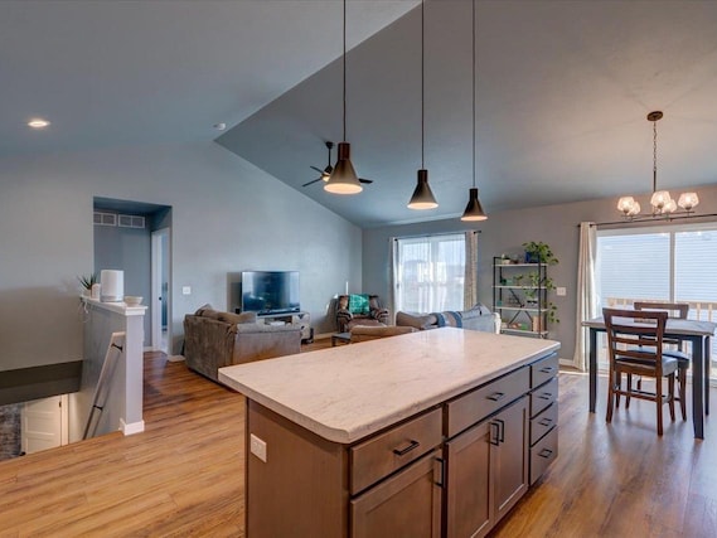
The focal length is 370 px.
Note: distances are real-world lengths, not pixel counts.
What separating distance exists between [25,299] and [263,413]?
16.7ft

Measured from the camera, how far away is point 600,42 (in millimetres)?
2909

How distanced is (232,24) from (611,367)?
4330mm

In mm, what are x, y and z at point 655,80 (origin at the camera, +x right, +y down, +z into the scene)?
(2528, -1606, 3140)

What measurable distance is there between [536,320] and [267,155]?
16.9ft

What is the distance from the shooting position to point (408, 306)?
7904 mm

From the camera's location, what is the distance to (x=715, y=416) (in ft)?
11.9

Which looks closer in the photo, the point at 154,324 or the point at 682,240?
the point at 682,240

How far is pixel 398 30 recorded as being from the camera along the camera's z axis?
3.28m

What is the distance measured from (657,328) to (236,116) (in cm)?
509

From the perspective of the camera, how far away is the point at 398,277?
8.02 metres

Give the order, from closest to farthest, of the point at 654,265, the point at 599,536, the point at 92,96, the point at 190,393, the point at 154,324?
the point at 599,536 < the point at 92,96 < the point at 190,393 < the point at 654,265 < the point at 154,324

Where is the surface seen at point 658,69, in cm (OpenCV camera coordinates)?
(246, -163, 303)

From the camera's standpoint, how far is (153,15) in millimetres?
2294

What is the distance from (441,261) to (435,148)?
2935 millimetres

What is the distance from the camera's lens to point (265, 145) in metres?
5.95

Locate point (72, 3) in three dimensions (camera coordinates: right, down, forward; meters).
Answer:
(-1.54, -1.43, 2.01)

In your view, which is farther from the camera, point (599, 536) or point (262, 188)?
point (262, 188)

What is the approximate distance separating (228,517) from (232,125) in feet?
15.5

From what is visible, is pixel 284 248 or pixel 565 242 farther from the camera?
pixel 284 248

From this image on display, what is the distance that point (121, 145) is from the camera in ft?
17.2

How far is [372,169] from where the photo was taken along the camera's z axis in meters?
5.83

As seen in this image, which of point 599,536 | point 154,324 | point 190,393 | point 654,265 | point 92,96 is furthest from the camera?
point 154,324
